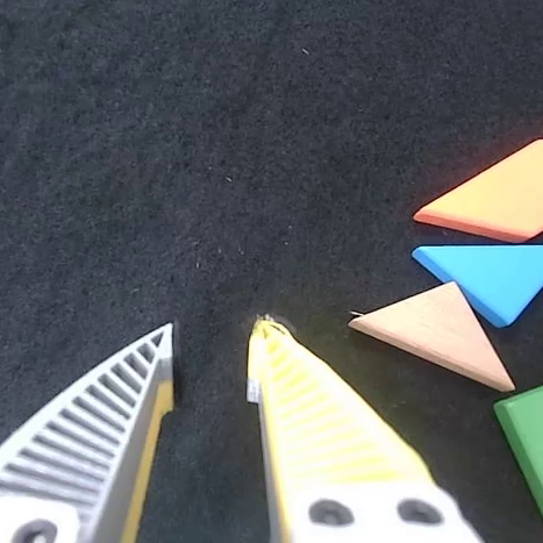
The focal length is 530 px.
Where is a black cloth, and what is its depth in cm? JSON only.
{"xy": [92, 166], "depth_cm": 17.5}
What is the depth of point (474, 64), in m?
0.18
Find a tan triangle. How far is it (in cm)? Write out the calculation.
Location: (433, 324)
Edges: (430, 360), (459, 290)
Size in pixels = sqrt((459 - 430)^2 + (360 - 290)^2) = 76 px
Real size ≈ 2.2 cm
Distance = focal length * real size / size in pixels = 530 * 2.2 / 76 = 15.3 cm
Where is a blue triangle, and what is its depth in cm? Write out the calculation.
Location: (500, 278)
Edges: (492, 245), (493, 324)
Size in pixels = sqrt((493 - 492)^2 + (324 - 245)^2) = 79 px
Real size ≈ 2.3 cm
Distance = focal length * real size / size in pixels = 530 * 2.3 / 79 = 15.4 cm
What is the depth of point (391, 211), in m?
0.17
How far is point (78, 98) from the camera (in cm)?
18.2
